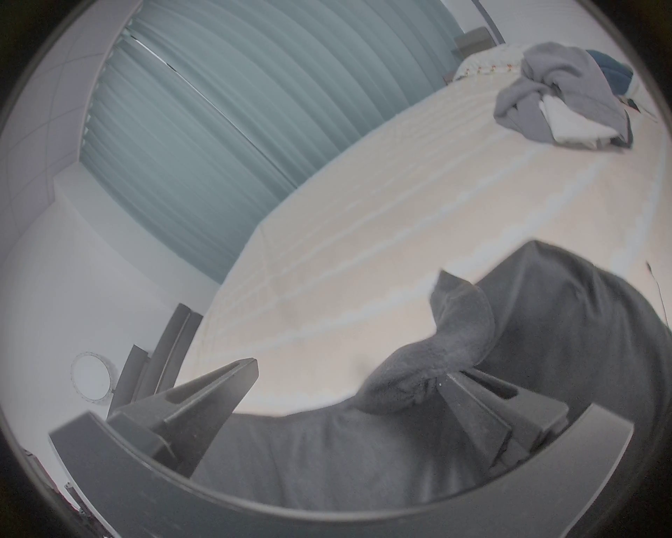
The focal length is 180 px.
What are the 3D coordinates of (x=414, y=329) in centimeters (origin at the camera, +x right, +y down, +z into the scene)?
(6.0, 4.6, 12.9)

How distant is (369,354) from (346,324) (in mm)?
42

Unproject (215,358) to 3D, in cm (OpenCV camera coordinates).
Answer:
(-27.5, 20.6, 34.4)

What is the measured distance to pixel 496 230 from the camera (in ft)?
0.401

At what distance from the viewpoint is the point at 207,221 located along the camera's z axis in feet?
4.897

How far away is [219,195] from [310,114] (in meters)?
0.982

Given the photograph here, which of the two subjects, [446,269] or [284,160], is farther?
[284,160]

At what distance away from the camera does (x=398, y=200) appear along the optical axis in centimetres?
24.8

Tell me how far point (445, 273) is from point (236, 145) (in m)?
1.542

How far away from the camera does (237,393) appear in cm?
6.6

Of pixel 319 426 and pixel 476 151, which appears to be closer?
pixel 319 426

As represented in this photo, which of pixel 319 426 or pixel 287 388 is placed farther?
pixel 287 388

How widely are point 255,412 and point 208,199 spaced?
1739 millimetres

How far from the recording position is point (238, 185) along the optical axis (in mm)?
1279

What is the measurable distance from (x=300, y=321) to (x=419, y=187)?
0.248 m

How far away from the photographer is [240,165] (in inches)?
46.21

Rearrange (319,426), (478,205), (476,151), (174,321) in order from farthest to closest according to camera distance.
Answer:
(174,321)
(476,151)
(478,205)
(319,426)

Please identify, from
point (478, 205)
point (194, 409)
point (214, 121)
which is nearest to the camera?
point (194, 409)

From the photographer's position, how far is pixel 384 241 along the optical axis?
214 mm

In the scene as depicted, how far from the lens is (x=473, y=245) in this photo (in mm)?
132

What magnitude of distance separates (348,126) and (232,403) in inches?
54.75

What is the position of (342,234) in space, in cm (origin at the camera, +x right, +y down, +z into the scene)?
(1.1, -5.7, 29.5)

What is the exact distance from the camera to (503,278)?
0.092 metres
